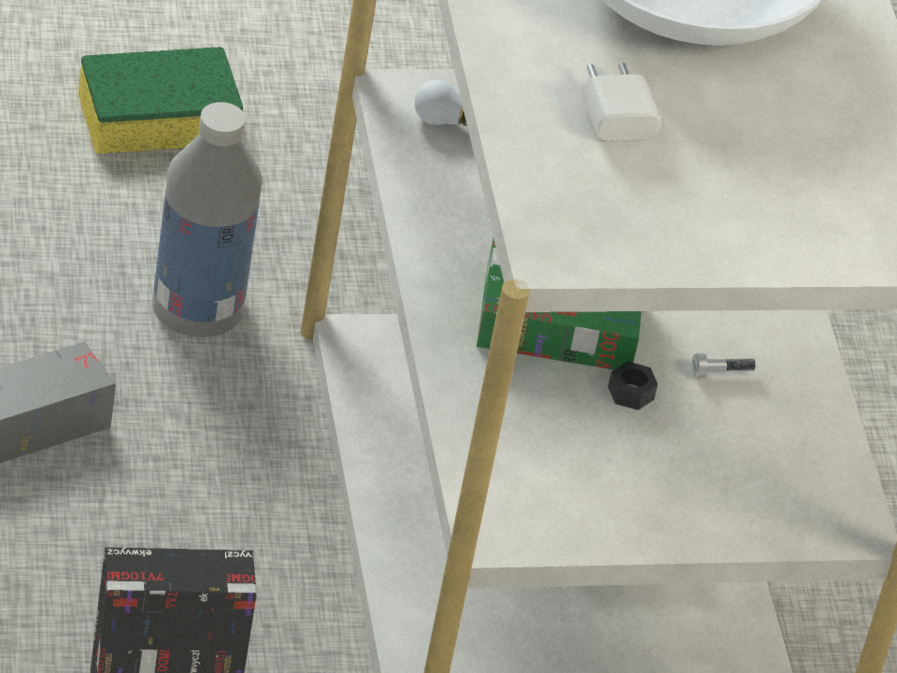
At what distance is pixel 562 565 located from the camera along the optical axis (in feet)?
7.842

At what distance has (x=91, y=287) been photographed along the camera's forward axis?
2.855 metres

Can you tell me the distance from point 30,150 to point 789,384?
68.3 cm

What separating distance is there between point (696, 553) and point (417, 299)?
0.842ft

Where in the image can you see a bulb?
(439, 104)

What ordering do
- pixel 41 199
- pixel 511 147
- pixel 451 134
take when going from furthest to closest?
pixel 41 199
pixel 451 134
pixel 511 147

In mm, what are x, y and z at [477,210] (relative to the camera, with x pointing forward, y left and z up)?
(2603, -19, 80)

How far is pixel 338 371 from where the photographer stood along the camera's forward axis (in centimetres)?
280.4

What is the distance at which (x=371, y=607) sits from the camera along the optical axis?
104.39 inches

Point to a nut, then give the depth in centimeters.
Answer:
[633,378], 250.4 centimeters

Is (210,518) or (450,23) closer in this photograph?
(450,23)

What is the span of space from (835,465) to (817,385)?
6.9cm

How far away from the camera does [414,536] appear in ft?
8.866

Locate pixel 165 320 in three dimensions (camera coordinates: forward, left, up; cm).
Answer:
(283.5, 19.6, 1.1)

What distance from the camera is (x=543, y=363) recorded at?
2510mm

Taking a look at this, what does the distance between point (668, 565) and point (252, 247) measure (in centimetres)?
52.5

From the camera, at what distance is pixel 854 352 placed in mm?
2916

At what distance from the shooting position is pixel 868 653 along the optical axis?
97.77 inches

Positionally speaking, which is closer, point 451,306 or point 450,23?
point 450,23
